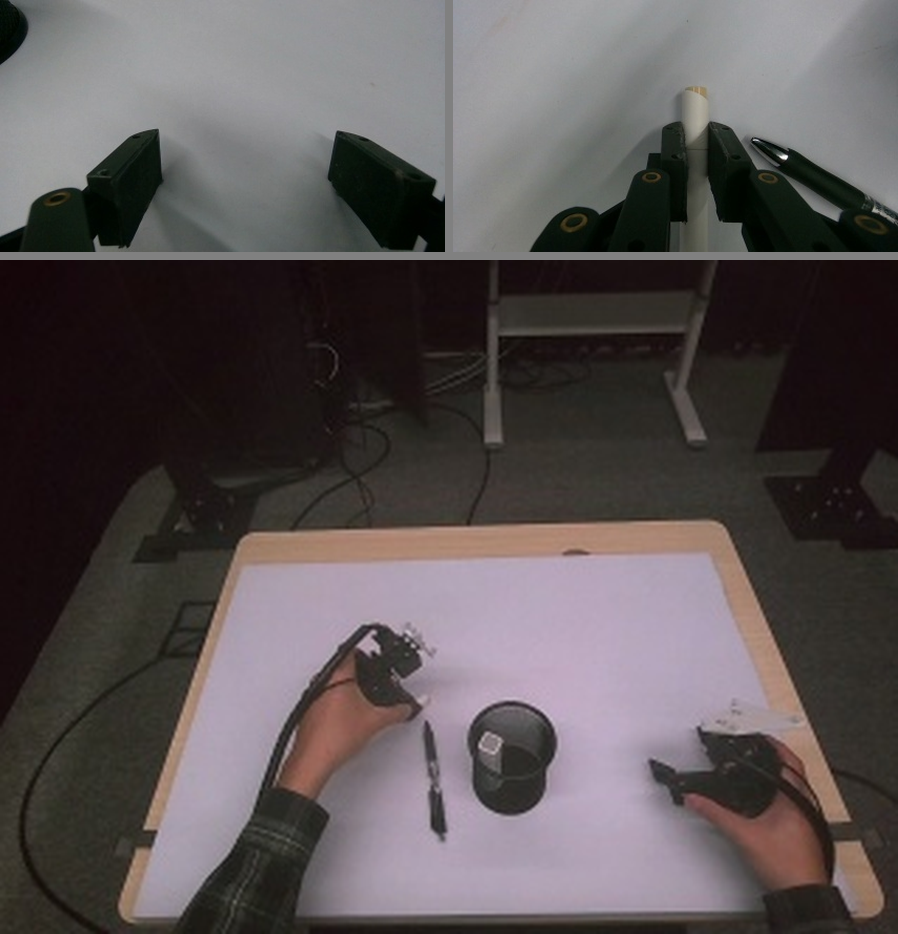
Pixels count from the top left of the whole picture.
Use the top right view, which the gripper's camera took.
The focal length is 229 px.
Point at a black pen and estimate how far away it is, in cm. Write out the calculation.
Location: (821, 177)
Edges: (817, 193), (829, 173)
Size in pixels = √((829 - 817)² + (193 - 173)²) = 23 px
Actual size ≈ 1.0 cm
Distance from the camera = focal length · actual size / size in pixels = 229 · 1.0 / 23 = 10.0 cm
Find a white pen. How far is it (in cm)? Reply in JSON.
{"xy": [695, 126], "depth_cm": 9.2}
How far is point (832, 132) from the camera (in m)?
0.112
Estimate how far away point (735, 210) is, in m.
0.076
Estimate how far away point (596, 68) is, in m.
0.115
